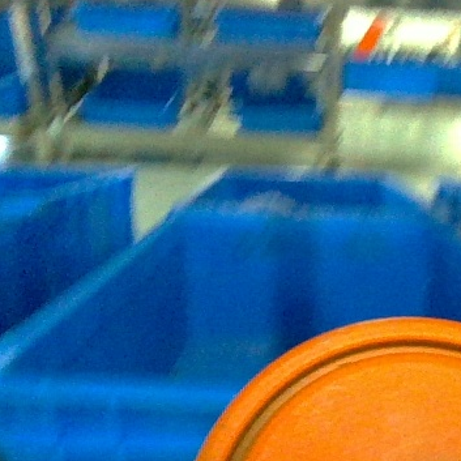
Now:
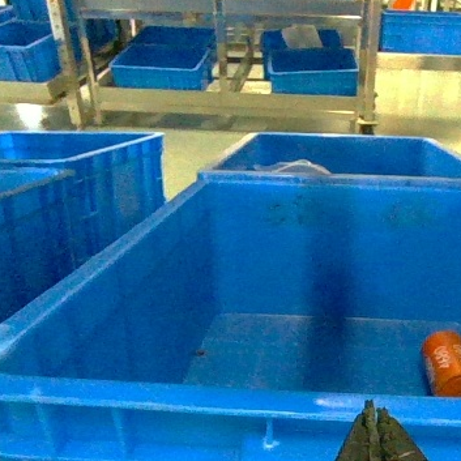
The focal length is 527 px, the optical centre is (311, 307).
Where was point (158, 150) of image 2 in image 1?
[129, 185]
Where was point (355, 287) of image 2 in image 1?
[318, 313]
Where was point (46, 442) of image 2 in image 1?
[49, 431]
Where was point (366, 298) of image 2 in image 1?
[328, 322]
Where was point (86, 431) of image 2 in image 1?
[84, 421]
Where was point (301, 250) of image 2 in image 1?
[267, 278]
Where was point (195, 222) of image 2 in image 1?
[168, 252]
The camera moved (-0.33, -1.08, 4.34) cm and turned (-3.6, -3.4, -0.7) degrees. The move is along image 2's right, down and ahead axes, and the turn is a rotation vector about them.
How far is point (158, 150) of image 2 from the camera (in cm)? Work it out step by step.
In image 1: (129, 185)
Lens distortion: small
Corrected for the turn = (129, 185) rotated by (3.6, 3.4, 0.7) degrees = (162, 150)
Disparity in x = 162 - 158 = 4 px, too small to triangulate
Estimated depth ≈ 97.4 cm
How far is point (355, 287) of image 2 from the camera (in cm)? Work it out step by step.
In image 1: (318, 313)
Lens distortion: small
Corrected for the turn = (318, 313) rotated by (3.6, 3.4, 0.7) degrees = (350, 280)
Disparity in y = 280 - 287 = -7 px, too small to triangulate
Estimated depth ≈ 59.8 cm
